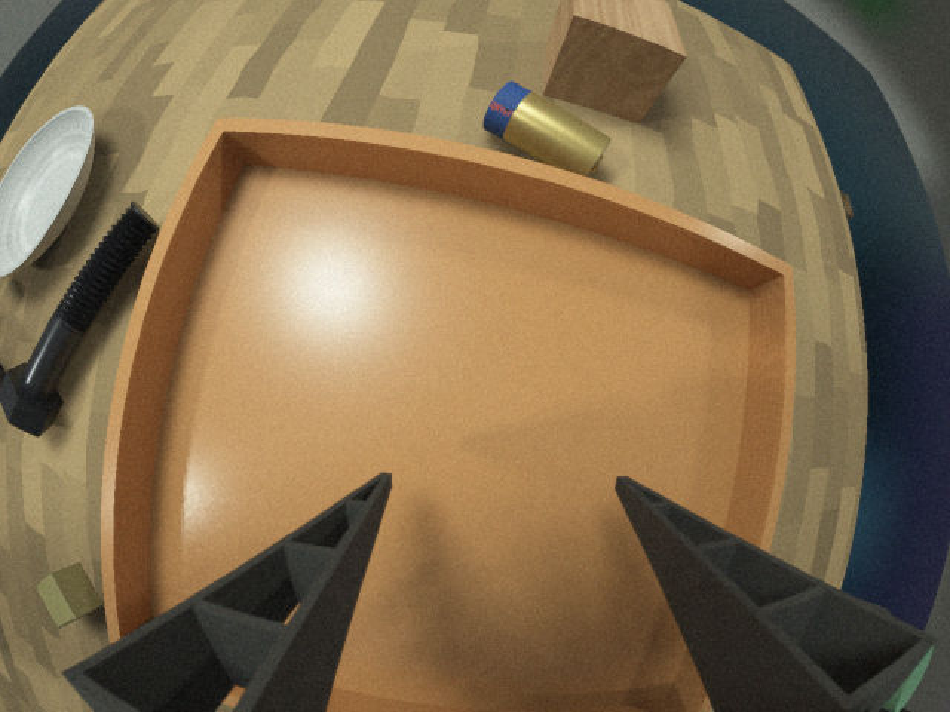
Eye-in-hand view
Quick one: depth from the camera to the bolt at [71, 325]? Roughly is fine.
Depth: 4 in.
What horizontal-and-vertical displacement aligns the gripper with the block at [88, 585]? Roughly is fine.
I'd say 8 in to the left and 3 in down.
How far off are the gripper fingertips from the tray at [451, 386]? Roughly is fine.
Something like 2 in.
